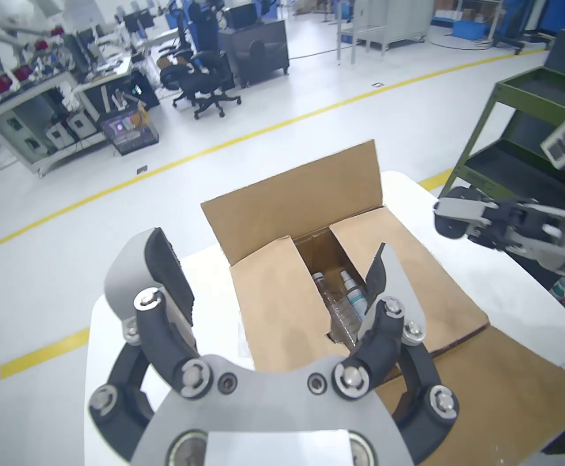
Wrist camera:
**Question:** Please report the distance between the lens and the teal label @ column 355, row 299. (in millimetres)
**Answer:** 418 millimetres

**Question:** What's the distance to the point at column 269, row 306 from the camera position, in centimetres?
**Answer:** 31.4 centimetres

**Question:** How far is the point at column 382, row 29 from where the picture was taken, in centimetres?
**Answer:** 291.0 centimetres

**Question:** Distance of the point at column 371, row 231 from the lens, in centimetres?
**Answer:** 36.2 centimetres

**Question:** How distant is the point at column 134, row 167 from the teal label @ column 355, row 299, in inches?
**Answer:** 98.2 inches

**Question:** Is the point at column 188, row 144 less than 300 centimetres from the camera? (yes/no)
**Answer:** yes

